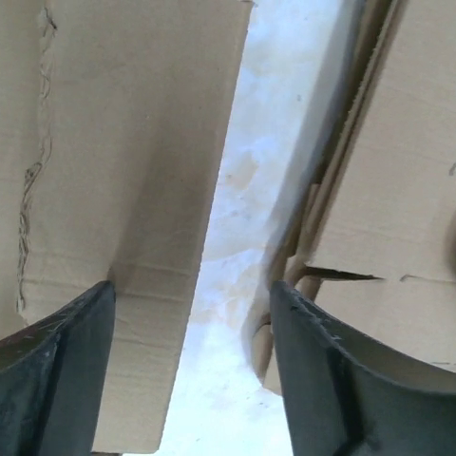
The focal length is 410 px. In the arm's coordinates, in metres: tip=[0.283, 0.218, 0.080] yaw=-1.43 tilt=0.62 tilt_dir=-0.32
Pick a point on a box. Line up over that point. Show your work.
Box: pixel (13, 121)
Spot straight below the gripper: (190, 284)
Gap right in the image ≈ -0.059 m
Gap up in the image ≈ 0.055 m
Image right, in the arm's axes = (cos(yaw), sin(yaw)) = (cos(-1.43), sin(-1.43)) = (0.140, -0.990)
Image up, in the arm's axes = (-sin(yaw), cos(yaw)) = (0.990, 0.140)
Move = gap right * image right + gap up * image up = -0.059 * (0.140, -0.990) + 0.055 * (0.990, 0.140) = (0.046, 0.066) m
Goal = tip + move = (0.283, 0.218) + (0.046, 0.066) = (0.329, 0.284) m
Length of the move = sqrt(0.046^2 + 0.066^2) = 0.080 m
Lined up to begin with (within 0.02 m)? 0.080 >= 0.02, so no
